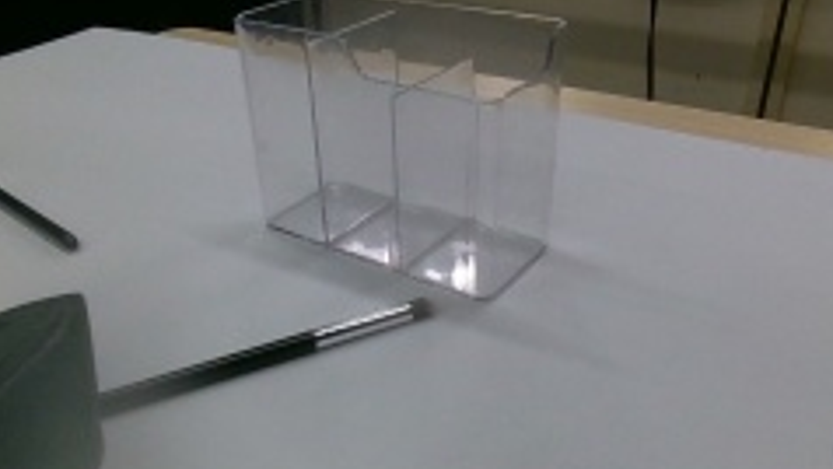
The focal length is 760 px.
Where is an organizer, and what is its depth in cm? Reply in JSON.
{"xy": [400, 89], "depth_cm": 28.0}
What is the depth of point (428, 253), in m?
0.312
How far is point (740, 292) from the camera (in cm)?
30.7
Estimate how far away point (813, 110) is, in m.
1.393
